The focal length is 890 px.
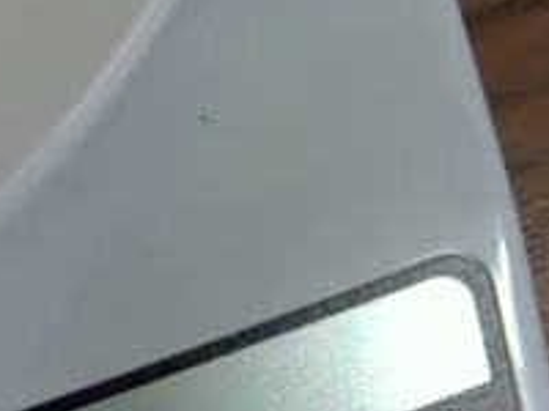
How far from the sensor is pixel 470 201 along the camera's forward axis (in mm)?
100

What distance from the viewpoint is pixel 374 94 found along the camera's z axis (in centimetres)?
9.5

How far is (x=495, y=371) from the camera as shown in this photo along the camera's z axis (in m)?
0.103

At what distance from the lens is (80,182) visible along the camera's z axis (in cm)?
8.6

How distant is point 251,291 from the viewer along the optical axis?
93 mm

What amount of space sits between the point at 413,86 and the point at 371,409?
34 mm

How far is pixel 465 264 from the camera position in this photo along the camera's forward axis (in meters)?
0.100

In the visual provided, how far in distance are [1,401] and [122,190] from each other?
0.025 m

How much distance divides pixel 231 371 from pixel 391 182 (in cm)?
2.5

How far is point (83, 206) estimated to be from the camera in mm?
86

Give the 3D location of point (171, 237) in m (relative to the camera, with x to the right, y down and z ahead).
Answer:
(-0.010, 0.003, 0.089)

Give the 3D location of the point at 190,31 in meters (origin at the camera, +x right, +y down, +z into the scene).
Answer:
(-0.008, -0.017, 0.089)

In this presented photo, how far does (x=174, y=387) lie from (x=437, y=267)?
0.099 feet

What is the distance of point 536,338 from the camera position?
10.5 cm

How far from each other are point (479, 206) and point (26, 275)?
0.047 meters

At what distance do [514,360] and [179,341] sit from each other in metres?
0.037

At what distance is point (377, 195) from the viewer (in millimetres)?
96

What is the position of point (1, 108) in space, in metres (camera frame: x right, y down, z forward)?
(-0.023, -0.008, 0.074)
